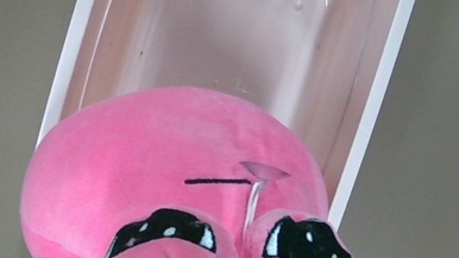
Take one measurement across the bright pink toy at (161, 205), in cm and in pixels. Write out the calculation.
Actual span ≈ 13.8 cm
Opposite edges: (22, 192), (326, 222)
Span in pixels = √((326 − 22)² + (222 − 192)²) = 305 px
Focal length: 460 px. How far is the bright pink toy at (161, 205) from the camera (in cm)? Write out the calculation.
Distance from the camera = focal length × actual span / span in pixels = 460 × 13.8 / 305 = 20.8 cm
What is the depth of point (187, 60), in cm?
47.2
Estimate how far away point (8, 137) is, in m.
0.47
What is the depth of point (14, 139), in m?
0.47
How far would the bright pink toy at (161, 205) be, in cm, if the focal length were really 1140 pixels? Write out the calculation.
Distance from the camera = focal length × actual span / span in pixels = 1140 × 13.8 / 305 = 51.6 cm
